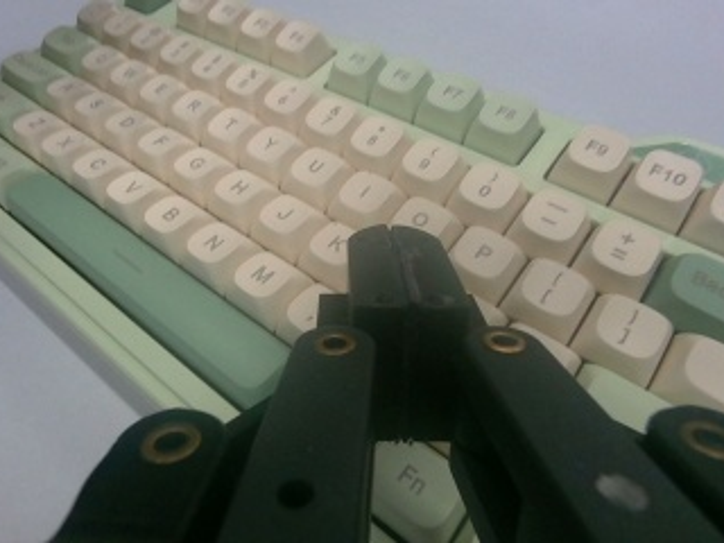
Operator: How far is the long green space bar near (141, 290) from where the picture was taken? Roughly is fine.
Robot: 13 cm
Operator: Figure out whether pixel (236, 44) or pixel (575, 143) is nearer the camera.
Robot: pixel (575, 143)
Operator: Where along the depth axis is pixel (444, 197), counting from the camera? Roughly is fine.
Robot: 14 cm
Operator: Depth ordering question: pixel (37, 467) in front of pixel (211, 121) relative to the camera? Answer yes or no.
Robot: yes
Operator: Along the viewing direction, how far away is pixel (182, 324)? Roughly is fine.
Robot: 12 cm
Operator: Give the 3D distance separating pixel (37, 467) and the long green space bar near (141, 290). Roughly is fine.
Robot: 6 cm
